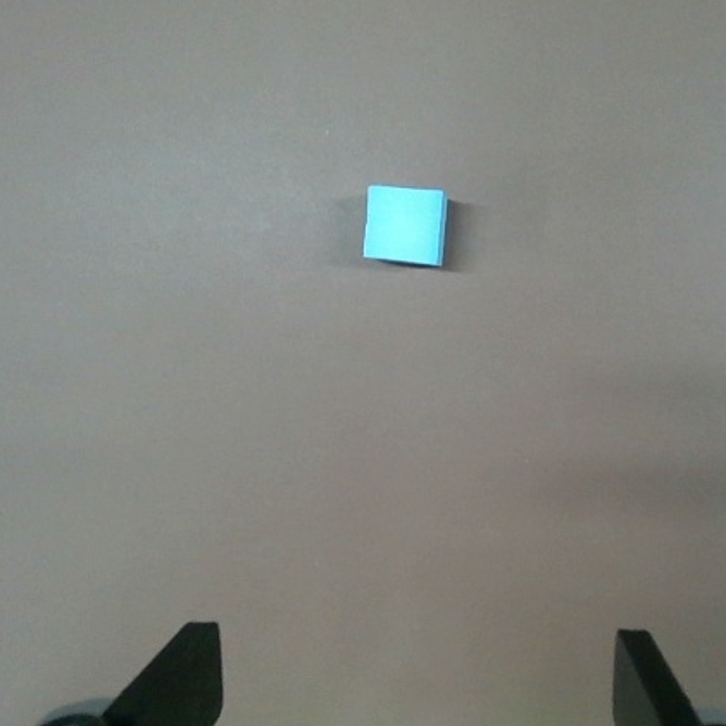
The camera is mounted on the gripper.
how wide would u say the blue block at <407, 226> is
[inches]
2.6 inches

If I'm looking through this camera, how far away is the blue block at <407, 226>? [inches]
21.3 inches

